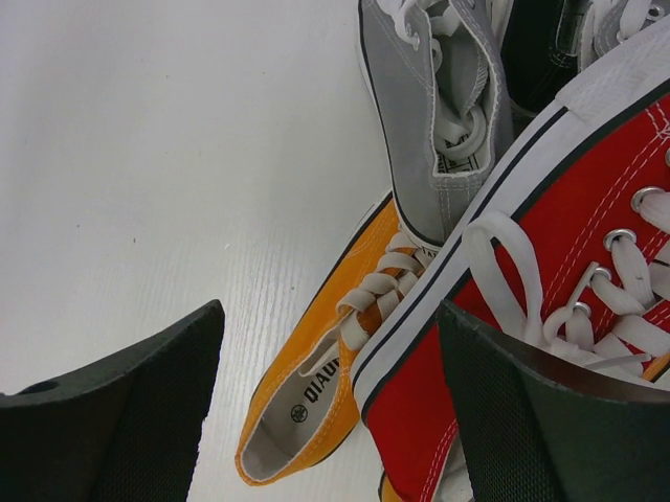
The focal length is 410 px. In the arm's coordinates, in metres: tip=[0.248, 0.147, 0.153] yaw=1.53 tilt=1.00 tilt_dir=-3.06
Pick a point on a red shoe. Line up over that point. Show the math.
Red shoe: pixel (580, 185)
Going straight down, the gripper lands at: (353, 306)
Error right in the picture ≈ 0.085 m
Error up in the picture ≈ 0.041 m
Picture right, in the arm's axes = (cos(yaw), sin(yaw)) = (cos(1.53), sin(1.53)) = (0.041, 0.999)
Picture up, in the arm's axes = (-sin(yaw), cos(yaw)) = (-0.999, 0.041)
Move = error right · picture right + error up · picture up = 0.085 · (0.041, 0.999) + 0.041 · (-0.999, 0.041) = (-0.037, 0.087) m
Goal = tip + move = (0.248, 0.147) + (-0.037, 0.087) = (0.211, 0.234) m
Length of the move = √((-0.037)² + 0.087²) = 0.095 m
Lined up to begin with (within 0.02 m)? 0.095 ≥ 0.02, so no
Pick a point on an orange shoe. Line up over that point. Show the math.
Orange shoe: pixel (304, 412)
Going straight down, the gripper lands at: (353, 306)
Error right in the picture ≈ -0.040 m
Error up in the picture ≈ -0.070 m
Picture right, in the arm's axes = (cos(yaw), sin(yaw)) = (cos(1.53), sin(1.53)) = (0.041, 0.999)
Picture up, in the arm's axes = (-sin(yaw), cos(yaw)) = (-0.999, 0.041)
Move = error right · picture right + error up · picture up = -0.040 · (0.041, 0.999) + (-0.070) · (-0.999, 0.041) = (0.068, -0.043) m
Goal = tip + move = (0.248, 0.147) + (0.068, -0.043) = (0.316, 0.104) m
Length of the move = √(0.068² + (-0.043)²) = 0.080 m
Lined up to begin with (within 0.02 m)? 0.080 ≥ 0.02, so no
